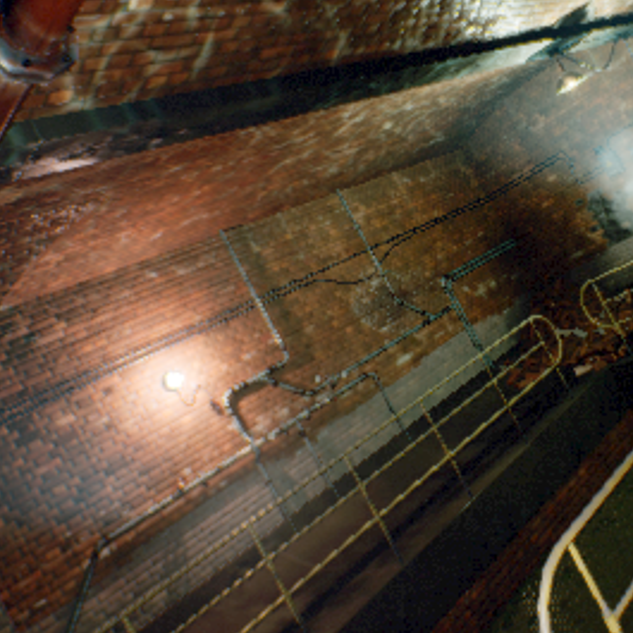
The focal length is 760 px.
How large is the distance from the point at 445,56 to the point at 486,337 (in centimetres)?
698

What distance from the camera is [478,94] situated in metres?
11.9

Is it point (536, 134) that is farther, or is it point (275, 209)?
point (536, 134)

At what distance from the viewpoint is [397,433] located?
460 inches

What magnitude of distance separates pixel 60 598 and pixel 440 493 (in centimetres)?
422

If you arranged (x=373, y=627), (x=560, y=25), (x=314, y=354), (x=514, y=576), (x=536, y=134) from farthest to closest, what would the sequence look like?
(x=536, y=134) > (x=314, y=354) > (x=514, y=576) > (x=560, y=25) > (x=373, y=627)

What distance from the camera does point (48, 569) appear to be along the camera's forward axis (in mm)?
8990

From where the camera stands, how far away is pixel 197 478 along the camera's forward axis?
9.94m

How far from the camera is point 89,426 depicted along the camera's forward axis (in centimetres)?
959

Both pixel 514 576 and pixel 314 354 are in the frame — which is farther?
pixel 314 354

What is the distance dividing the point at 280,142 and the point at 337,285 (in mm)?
3246

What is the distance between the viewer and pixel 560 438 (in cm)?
1011

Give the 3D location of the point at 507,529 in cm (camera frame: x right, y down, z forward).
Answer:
(233, 250, 917)

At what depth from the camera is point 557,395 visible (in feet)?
37.3

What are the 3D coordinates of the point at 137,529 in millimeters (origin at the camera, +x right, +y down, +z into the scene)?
(-1841, 2282, 9521)

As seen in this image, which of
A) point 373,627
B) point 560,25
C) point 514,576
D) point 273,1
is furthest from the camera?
point 514,576

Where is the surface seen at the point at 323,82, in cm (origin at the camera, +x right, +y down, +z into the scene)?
(8, -193, 620)

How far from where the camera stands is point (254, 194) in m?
10.7

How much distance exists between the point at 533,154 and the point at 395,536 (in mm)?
7389

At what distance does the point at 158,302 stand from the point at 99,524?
2671 mm

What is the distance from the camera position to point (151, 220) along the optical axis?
9612mm

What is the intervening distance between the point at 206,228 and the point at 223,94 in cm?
516

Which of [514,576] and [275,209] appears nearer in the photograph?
[514,576]
